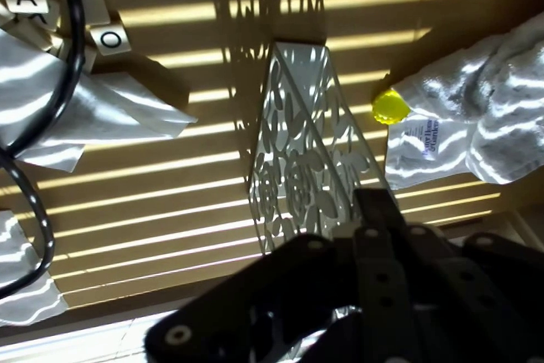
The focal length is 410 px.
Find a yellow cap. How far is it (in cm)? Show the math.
Location: (390, 106)
Endpoints: (375, 118), (402, 98)
Size in pixels = sqrt((402 - 375)^2 + (118 - 98)^2) = 34 px
Physical size ≈ 2.8 cm
Distance from the camera = focal length * physical size / size in pixels = 410 * 2.8 / 34 = 33.8 cm
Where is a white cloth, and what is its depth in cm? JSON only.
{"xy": [541, 96], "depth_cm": 32.7}
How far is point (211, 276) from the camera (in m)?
0.462
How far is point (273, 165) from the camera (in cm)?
29.9
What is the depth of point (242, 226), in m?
0.411
